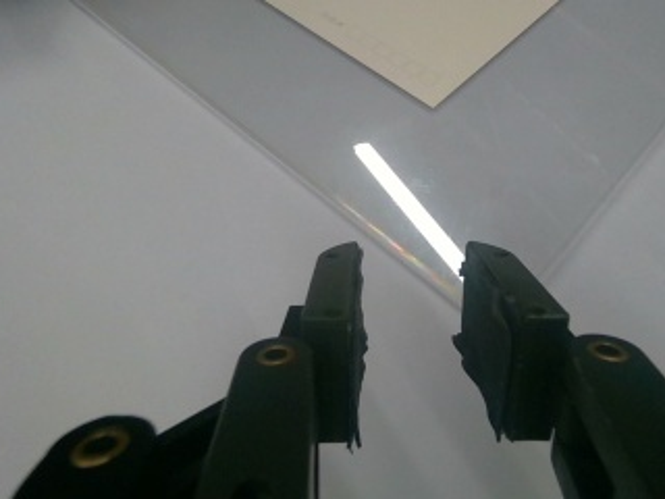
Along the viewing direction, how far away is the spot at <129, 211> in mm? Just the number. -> 205
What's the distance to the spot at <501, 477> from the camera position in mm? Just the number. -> 142
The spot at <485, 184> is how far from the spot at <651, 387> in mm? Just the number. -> 146
